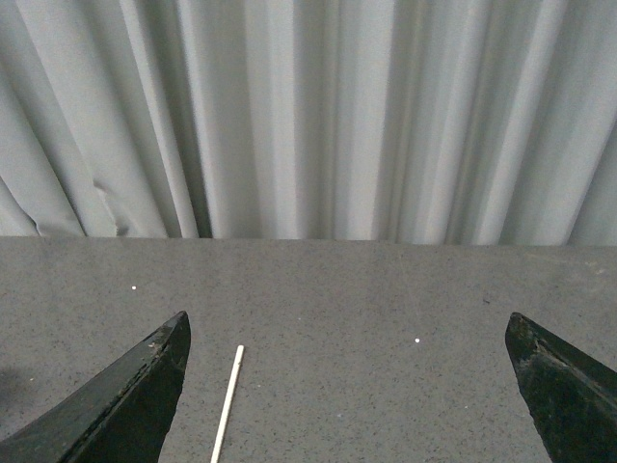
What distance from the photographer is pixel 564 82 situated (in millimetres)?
570

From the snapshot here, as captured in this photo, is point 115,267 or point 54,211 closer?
point 115,267

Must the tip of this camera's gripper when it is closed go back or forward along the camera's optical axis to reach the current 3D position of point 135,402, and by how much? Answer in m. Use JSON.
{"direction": "back", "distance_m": 0.028}

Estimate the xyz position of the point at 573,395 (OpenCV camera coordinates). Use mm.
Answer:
(53, 32, 77)

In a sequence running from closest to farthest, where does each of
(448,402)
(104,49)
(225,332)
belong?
(448,402), (225,332), (104,49)

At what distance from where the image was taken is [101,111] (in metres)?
0.567

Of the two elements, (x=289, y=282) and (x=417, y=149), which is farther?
(x=417, y=149)

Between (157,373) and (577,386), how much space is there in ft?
0.280

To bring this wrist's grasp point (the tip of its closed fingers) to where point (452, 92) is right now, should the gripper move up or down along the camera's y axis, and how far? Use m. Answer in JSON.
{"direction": "up", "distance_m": 0.233}

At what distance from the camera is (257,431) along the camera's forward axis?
0.378 metres

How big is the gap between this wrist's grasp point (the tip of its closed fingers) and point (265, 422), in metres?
0.336

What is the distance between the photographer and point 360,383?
427 mm

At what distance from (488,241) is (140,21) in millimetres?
650

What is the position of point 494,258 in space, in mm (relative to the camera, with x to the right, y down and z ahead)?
(309, 38, 639)

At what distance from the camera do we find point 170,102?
594mm

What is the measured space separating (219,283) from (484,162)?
479 mm

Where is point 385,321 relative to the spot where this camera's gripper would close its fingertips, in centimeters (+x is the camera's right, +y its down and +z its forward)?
(9.3, 9.1, 41.1)

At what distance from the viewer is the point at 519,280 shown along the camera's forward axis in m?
0.588

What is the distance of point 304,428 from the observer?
380 millimetres

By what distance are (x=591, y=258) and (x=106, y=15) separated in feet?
2.743

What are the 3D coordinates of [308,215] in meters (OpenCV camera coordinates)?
(0.000, -0.037, 0.700)

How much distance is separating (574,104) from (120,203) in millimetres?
752

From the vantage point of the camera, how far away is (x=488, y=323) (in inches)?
19.91

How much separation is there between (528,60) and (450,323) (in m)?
0.381

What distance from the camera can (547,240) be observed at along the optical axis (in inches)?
27.07

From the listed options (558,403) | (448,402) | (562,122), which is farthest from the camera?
(562,122)

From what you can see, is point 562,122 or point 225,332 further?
point 562,122
